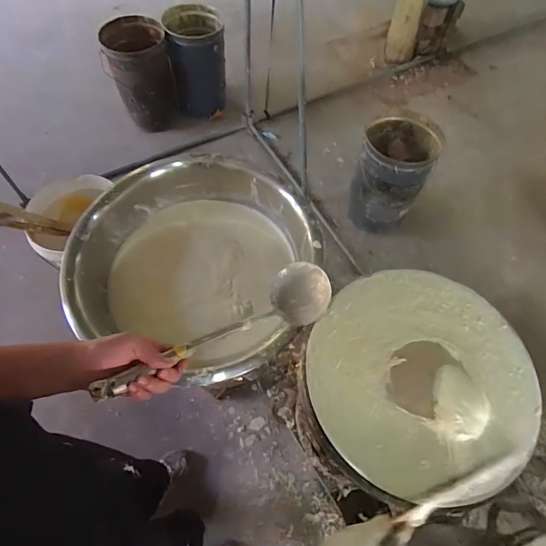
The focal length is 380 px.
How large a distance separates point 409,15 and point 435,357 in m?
2.404

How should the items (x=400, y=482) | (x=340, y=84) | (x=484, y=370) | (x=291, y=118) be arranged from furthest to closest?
(x=340, y=84), (x=291, y=118), (x=484, y=370), (x=400, y=482)

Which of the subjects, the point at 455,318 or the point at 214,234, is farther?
the point at 214,234

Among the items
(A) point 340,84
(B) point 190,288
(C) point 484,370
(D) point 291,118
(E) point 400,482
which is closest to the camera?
(E) point 400,482

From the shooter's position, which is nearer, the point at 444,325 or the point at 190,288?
the point at 444,325

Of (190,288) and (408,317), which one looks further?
(190,288)

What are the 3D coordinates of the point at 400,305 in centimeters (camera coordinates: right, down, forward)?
(23.6, 5.9, 71.0)

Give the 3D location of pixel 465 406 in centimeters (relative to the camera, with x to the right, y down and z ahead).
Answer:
(31.0, 21.4, 61.8)

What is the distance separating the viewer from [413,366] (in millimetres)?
658

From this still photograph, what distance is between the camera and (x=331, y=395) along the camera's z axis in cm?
64.9

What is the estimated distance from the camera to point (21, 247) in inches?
63.91

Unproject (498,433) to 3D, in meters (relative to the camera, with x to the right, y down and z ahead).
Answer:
(0.355, 0.253, 0.606)

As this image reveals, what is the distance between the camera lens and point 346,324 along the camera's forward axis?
69.5cm

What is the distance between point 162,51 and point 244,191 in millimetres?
1298

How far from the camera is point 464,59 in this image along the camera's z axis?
2.380 meters

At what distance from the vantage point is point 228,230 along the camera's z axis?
3.325 feet

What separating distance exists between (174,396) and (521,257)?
165.6 cm

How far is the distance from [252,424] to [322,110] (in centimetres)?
160.7

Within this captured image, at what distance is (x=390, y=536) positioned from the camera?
508 mm

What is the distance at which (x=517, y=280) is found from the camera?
1.750 m

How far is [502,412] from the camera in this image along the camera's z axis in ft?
2.044

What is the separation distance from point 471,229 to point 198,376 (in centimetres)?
168.9

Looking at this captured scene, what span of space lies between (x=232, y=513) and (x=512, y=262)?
1.594 meters
